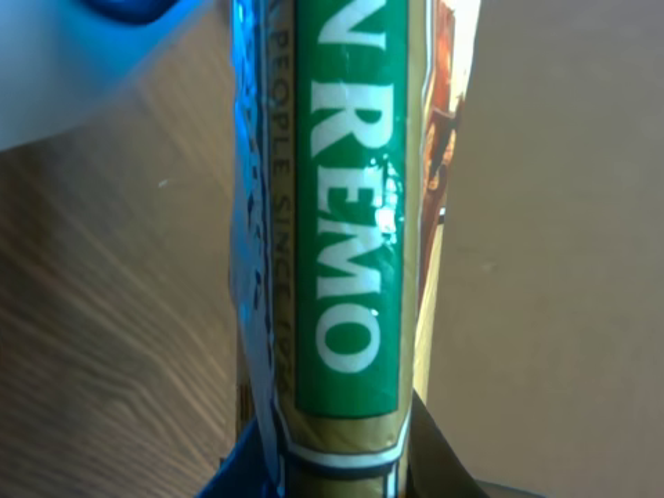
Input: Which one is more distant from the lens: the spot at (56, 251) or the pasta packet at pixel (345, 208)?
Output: the spot at (56, 251)
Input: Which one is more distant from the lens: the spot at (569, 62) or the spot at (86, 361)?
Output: the spot at (569, 62)
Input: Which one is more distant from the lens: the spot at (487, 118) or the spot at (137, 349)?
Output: the spot at (487, 118)
